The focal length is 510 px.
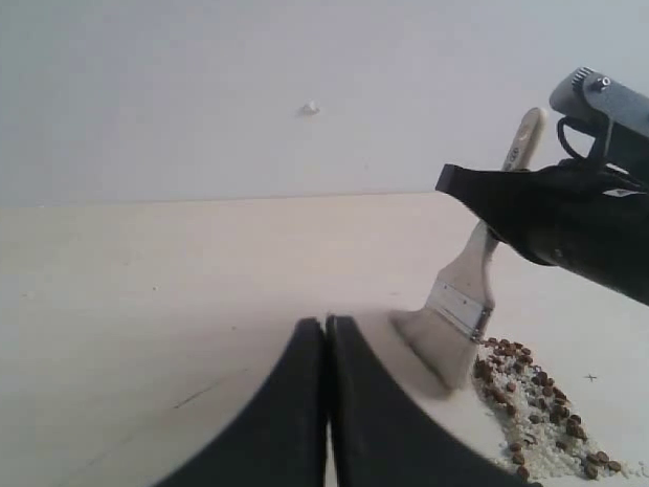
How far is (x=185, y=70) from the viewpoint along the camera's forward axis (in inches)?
24.34

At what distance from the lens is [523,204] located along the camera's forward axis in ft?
1.024

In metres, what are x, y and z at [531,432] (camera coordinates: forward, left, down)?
(0.384, -0.149, 0.135)

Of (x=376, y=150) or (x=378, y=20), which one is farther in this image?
(x=376, y=150)

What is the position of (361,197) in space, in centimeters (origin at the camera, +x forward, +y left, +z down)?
(74.4, -5.4, -6.7)

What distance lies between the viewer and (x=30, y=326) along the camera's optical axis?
17.87 inches

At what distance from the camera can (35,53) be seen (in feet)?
1.893

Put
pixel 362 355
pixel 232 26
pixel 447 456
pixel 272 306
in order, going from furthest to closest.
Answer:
1. pixel 232 26
2. pixel 272 306
3. pixel 362 355
4. pixel 447 456

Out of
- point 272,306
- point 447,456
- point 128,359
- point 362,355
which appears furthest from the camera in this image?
point 272,306

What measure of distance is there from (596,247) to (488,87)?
19.54 inches

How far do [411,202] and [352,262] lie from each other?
7.78 inches

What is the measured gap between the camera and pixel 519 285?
0.556 meters

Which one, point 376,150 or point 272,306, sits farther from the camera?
point 376,150

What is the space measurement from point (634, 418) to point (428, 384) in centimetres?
15.2

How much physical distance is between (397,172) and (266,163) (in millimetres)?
192

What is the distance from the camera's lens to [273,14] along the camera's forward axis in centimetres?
60.5

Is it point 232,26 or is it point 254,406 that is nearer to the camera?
point 254,406

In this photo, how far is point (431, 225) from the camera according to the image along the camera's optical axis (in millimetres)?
673

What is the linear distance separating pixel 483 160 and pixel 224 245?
0.410 metres

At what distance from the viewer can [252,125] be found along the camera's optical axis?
0.669 metres

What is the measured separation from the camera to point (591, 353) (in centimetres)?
46.3

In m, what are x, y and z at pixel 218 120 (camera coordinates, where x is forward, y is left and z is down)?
(0.657, 0.137, -0.158)

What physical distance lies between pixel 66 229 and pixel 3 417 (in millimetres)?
292
